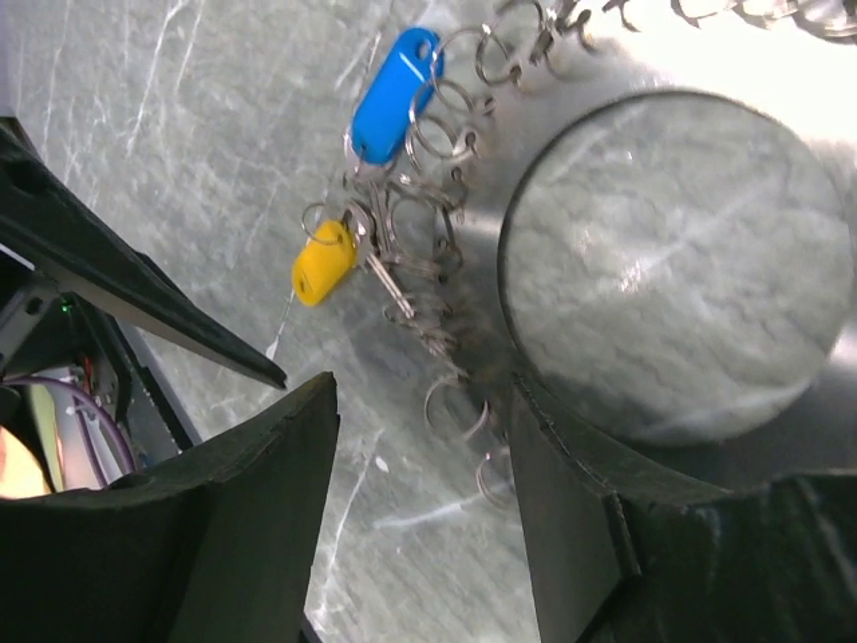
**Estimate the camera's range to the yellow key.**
8.4 in.

